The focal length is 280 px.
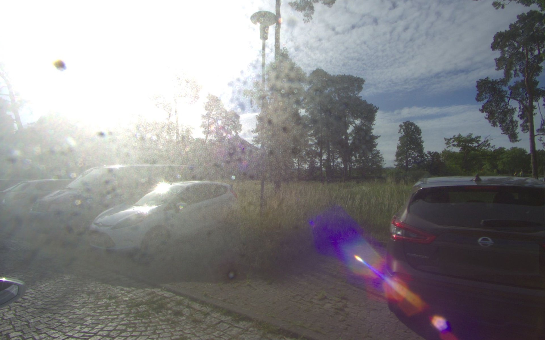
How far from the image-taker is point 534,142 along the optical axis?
33.2m

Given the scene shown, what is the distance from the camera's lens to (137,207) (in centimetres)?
617

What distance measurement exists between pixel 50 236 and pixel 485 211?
9609 millimetres

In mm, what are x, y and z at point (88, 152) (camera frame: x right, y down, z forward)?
(-18269, -2190, 27549)

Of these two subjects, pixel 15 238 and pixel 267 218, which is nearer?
pixel 267 218

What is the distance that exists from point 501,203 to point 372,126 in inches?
1861

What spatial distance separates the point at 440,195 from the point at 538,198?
737mm

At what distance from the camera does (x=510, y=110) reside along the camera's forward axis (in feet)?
119

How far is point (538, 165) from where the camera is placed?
32.9 meters

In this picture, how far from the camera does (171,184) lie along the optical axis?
716 cm

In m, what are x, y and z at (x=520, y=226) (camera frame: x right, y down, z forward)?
(2.05, 0.41, 2.30)

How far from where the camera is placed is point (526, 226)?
7.43ft

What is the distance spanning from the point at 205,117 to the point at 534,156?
6181 centimetres

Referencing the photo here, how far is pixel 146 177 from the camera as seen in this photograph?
8.36m

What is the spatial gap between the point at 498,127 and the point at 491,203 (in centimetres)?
4526

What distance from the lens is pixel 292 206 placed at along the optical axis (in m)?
6.75

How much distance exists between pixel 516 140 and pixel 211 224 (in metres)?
44.4

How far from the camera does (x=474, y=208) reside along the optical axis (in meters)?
3.04

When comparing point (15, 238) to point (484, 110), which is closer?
point (15, 238)

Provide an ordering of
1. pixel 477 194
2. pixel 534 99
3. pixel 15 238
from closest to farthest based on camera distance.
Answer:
pixel 477 194
pixel 15 238
pixel 534 99

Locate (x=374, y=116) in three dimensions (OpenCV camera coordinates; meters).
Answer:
(16.03, -8.86, 44.02)

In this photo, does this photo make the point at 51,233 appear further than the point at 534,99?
No

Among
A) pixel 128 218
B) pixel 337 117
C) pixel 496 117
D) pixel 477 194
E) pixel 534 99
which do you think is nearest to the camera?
pixel 477 194
